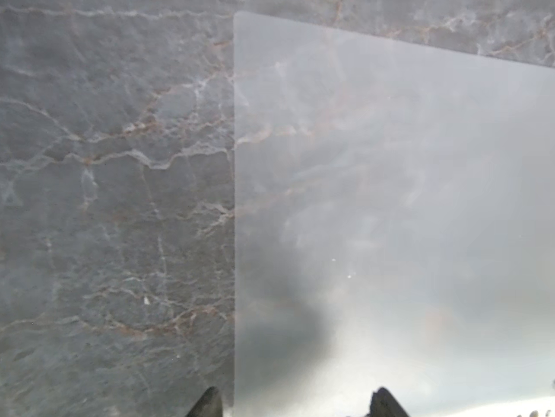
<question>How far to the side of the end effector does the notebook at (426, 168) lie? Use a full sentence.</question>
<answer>The horizontal offset in the image from the tool tip to the notebook at (426, 168) is 56 millimeters to the right.</answer>
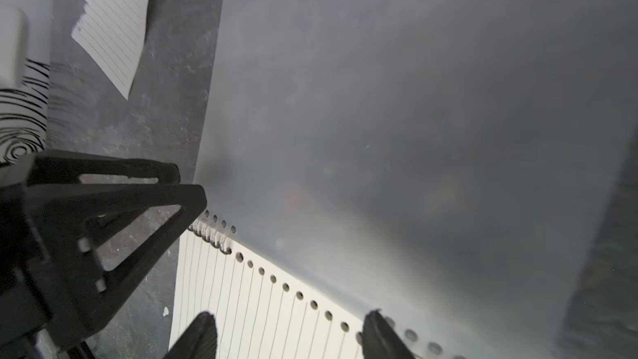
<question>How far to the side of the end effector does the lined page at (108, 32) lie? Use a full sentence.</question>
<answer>The horizontal offset in the image from the tool tip to the lined page at (108, 32) is 199 millimeters to the left.</answer>
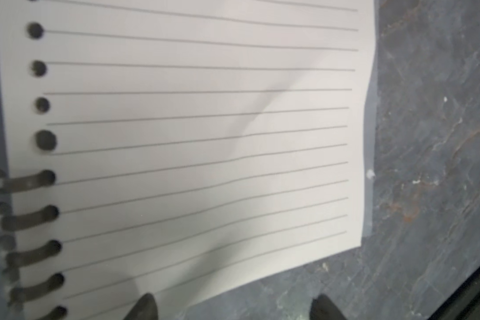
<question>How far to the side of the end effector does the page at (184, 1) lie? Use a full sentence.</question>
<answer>The horizontal offset in the image from the tool tip to the page at (184, 1) is 18 millimeters to the left.</answer>
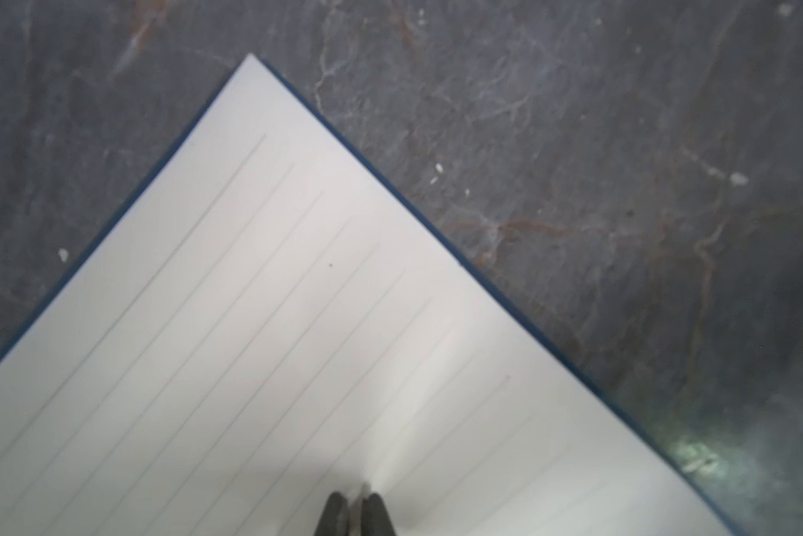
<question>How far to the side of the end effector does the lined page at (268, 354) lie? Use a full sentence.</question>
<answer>The horizontal offset in the image from the tool tip to the lined page at (268, 354) is 23 millimeters to the left.</answer>
